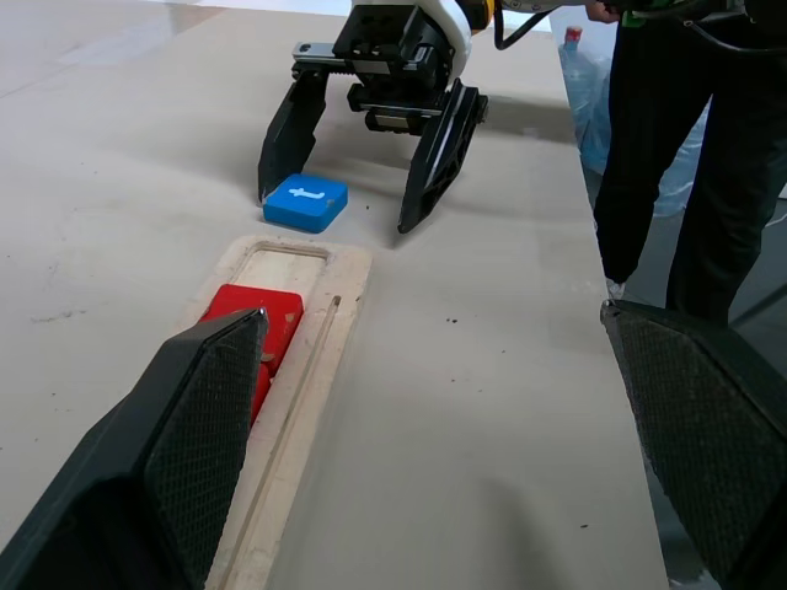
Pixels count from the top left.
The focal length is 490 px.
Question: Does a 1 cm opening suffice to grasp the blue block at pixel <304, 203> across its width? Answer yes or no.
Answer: no

